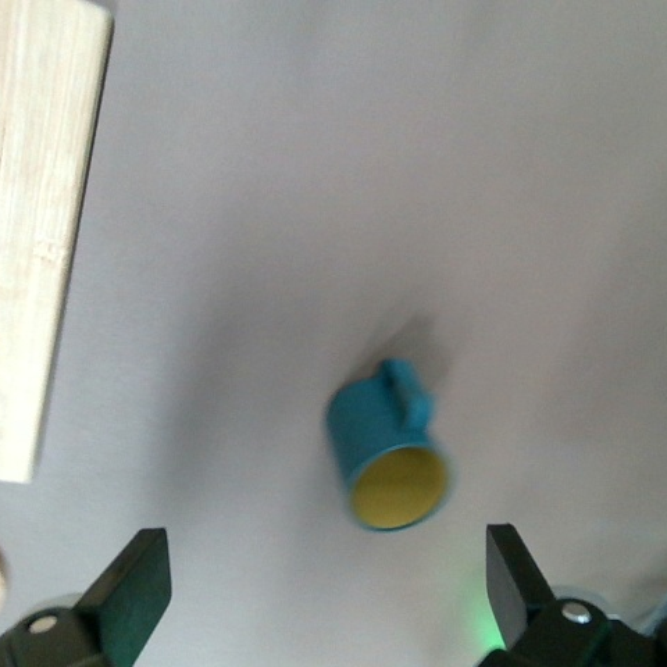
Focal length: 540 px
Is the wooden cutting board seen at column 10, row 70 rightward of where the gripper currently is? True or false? false
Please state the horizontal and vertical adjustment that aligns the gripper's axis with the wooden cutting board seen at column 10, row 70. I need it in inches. left 7.0 in and up 7.4 in
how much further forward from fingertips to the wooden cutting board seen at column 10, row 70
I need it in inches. 5.7 in
